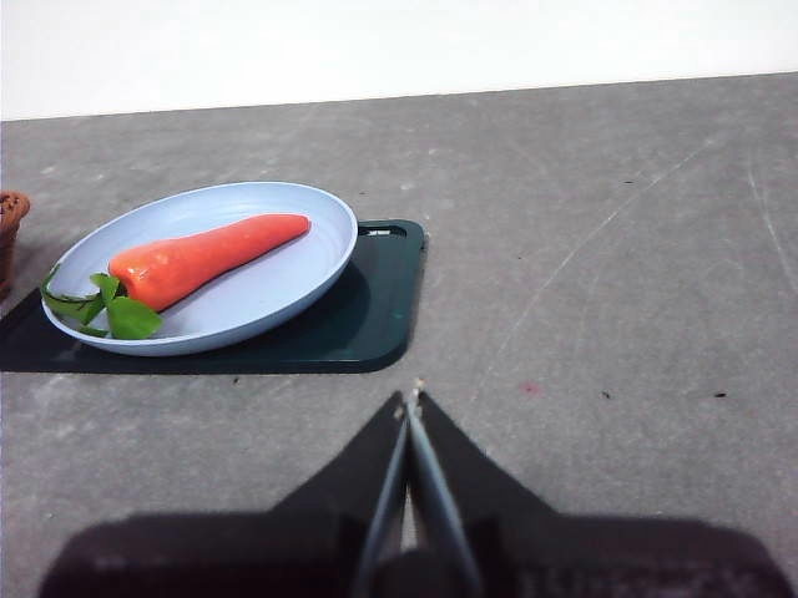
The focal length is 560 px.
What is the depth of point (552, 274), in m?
0.368
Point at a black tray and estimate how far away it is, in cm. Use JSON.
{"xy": [355, 329], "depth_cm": 33.0}
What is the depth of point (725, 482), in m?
0.233
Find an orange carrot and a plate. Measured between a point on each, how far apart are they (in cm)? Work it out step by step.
Orange carrot: pixel (158, 273), depth ~ 33.9 cm
Plate: pixel (253, 298), depth ~ 36.4 cm
Difference in the image plane ~ 5.2 cm
Depth difference = 36.4 - 33.9 = 2.5 cm
Straight-line distance = sqrt(difference in the image plane**2 + depth difference**2) = sqrt(5.2**2 + 2.5**2) = 5.8 cm
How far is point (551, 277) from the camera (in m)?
0.365
